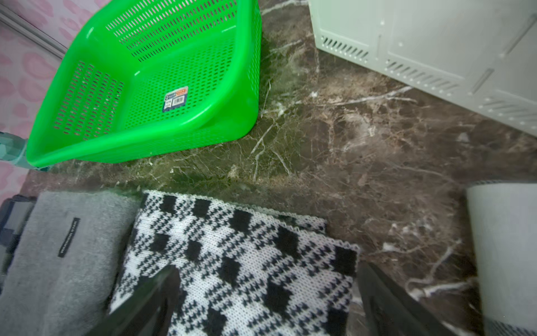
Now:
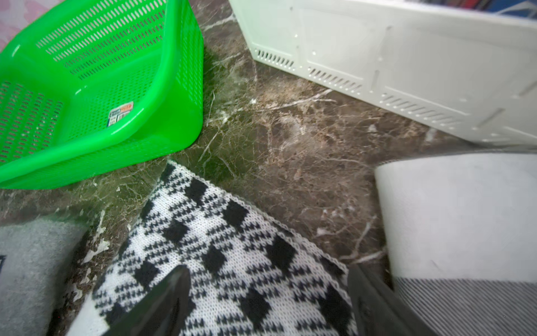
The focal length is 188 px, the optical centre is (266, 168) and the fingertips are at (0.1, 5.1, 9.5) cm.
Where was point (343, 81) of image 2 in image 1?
[431, 79]
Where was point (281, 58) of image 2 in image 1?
[352, 48]
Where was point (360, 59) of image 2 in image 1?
[469, 55]
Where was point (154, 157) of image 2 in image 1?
[206, 144]
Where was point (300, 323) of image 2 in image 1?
out of view
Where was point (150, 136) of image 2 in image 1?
[207, 127]
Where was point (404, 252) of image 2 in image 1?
[508, 293]
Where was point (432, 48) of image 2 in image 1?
out of view
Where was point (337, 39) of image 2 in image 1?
[444, 28]
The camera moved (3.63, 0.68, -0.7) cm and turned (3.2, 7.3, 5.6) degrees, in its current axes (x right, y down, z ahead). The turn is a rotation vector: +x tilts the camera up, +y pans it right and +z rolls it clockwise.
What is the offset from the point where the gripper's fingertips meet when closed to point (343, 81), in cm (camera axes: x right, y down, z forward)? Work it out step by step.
Match in image 1: (431, 79)
Lens distortion: small
Corrected for the turn = (431, 79) rotated by (-3.2, -7.3, -5.6) degrees = (382, 86)
Disparity in x = 382 - 343 = 39 px
Pixels from centre = 382 - 266 = 116 px
Depth = (focal length * move right - pixels from centre * move ahead) / disparity = (188 * 3.63 - 116 * (-0.7)) / 39 = (682.44 - (-81.2)) / 39 = 763.64 / 39 = 19.6 cm
Right of the camera ~ 8.0 cm
Down from the camera ~ -8.5 cm
From the fingertips = (right, down, depth) - fingertips = (8.0, -8.5, 19.6) - (0.1, 5.1, 9.5) = (7.9, -13.6, 10.1) cm
Between the fingers? no
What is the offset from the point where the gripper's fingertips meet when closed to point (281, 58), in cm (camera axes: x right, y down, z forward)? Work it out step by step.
Match in image 1: (352, 48)
Lens distortion: small
Corrected for the turn = (352, 48) rotated by (-3.2, -7.3, -5.6) degrees = (312, 61)
Disparity in x = 312 - 281 = 31 px
Pixels from centre = 312 - 266 = 46 px
Depth = (focal length * move right - pixels from centre * move ahead) / disparity = (188 * 3.63 - 46 * (-0.7)) / 31 = (682.44 - (-32.2)) / 31 = 714.64 / 31 = 23.1 cm
Right of the camera ~ 1.8 cm
Down from the camera ~ -12.6 cm
From the fingertips = (right, down, depth) - fingertips = (1.8, -12.6, 23.1) - (0.1, 5.1, 9.5) = (1.7, -17.7, 13.6) cm
Between the fingers? no
